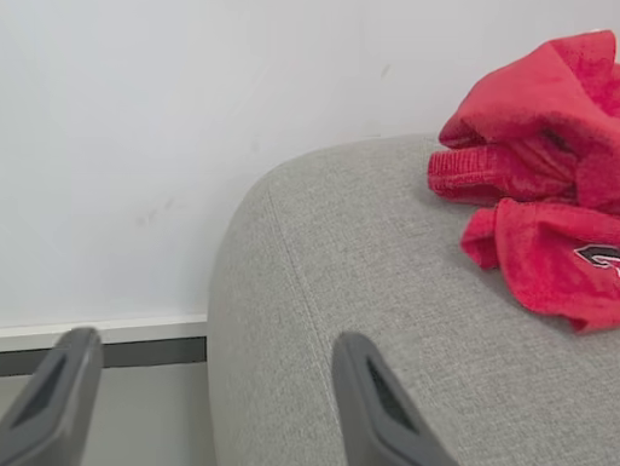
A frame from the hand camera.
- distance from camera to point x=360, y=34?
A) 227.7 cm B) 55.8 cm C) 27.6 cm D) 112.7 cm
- B) 55.8 cm
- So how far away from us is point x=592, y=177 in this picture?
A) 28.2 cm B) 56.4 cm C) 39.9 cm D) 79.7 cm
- A) 28.2 cm
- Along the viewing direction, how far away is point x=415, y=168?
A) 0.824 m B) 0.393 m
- B) 0.393 m
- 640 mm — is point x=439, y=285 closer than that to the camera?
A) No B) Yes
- B) Yes
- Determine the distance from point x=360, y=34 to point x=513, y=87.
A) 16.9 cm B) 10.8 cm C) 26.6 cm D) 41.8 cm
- C) 26.6 cm
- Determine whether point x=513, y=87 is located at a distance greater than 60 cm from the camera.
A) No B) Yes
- A) No
